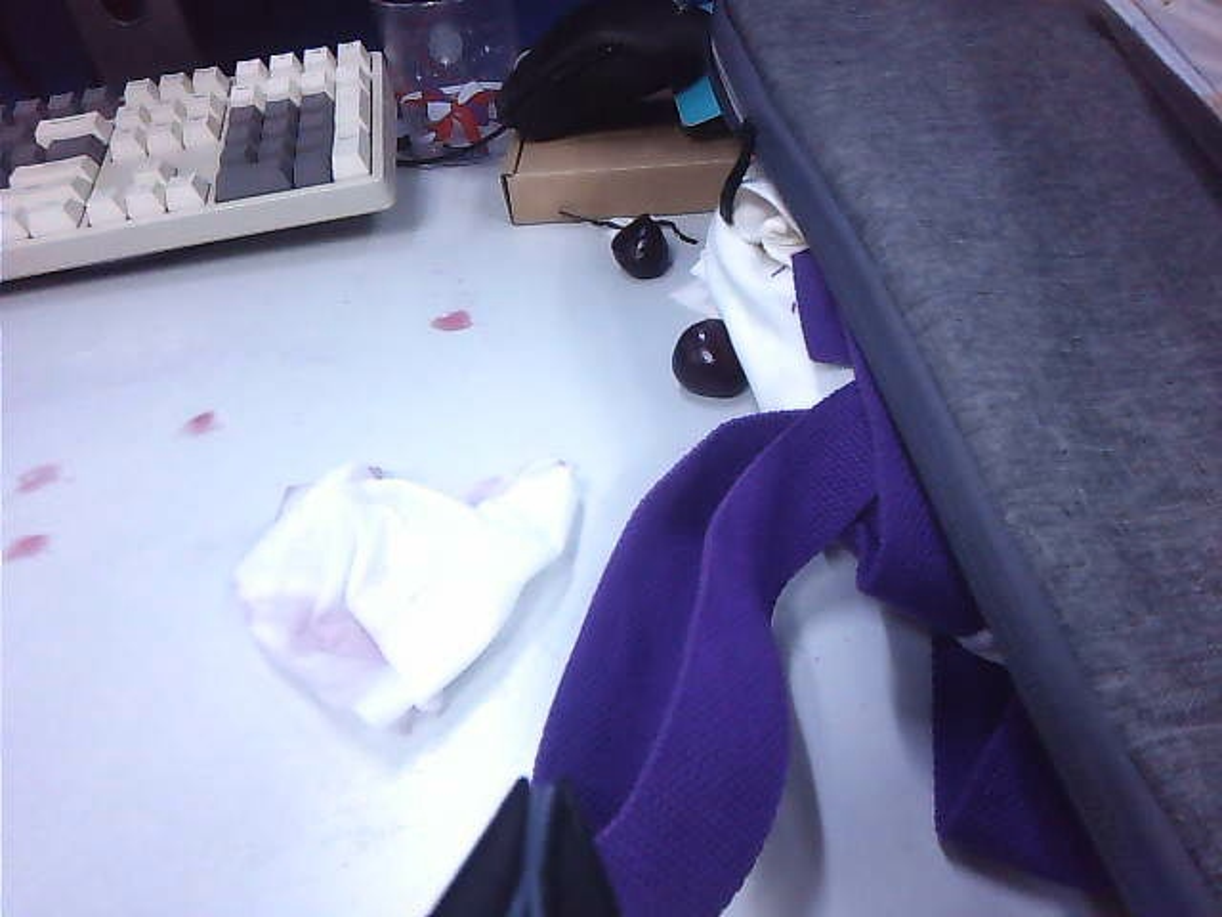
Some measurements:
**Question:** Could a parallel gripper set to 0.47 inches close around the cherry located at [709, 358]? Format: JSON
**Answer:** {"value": false}

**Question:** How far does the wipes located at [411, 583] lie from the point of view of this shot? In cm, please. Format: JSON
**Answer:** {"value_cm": 27.8}

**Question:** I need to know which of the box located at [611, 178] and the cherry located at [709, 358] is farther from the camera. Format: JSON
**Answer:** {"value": "box"}

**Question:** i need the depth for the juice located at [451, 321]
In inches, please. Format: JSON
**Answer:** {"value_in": 15.6}

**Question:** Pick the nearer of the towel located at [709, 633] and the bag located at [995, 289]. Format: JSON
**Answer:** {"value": "towel"}

